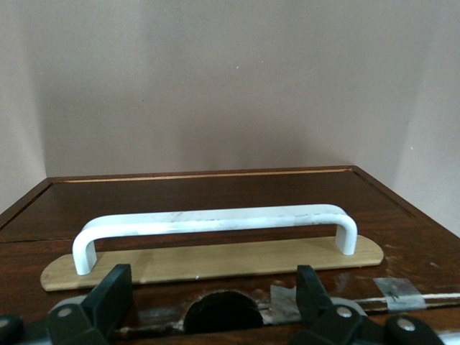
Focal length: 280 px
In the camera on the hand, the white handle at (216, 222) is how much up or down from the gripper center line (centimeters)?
up by 3.7
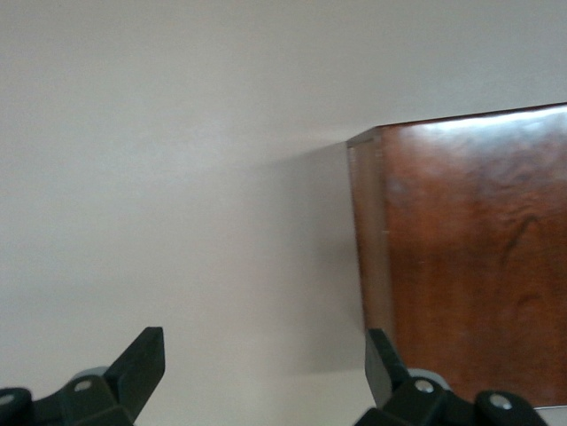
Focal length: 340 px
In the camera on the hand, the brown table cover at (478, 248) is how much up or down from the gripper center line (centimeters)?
up by 0.9
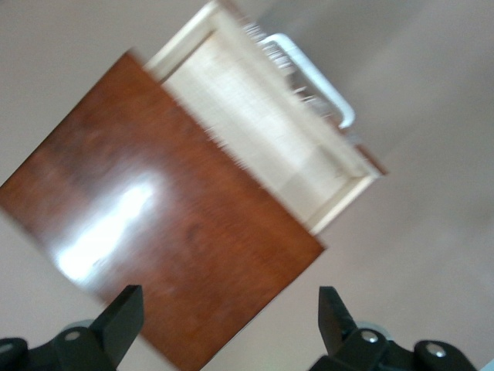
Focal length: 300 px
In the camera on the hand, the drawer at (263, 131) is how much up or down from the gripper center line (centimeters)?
up by 12.3
